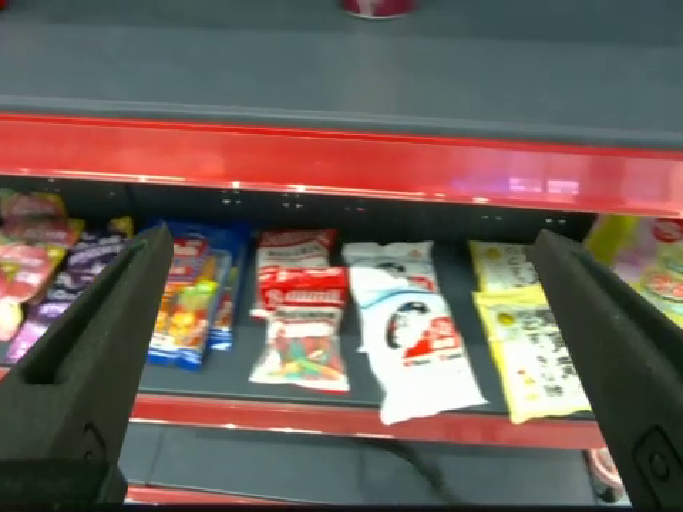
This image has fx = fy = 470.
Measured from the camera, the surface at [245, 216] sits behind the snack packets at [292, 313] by 0.117 meters.
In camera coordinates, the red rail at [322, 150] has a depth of 0.288 meters.
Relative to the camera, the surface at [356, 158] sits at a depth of 0.289 meters.
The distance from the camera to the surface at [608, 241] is 0.655 meters.
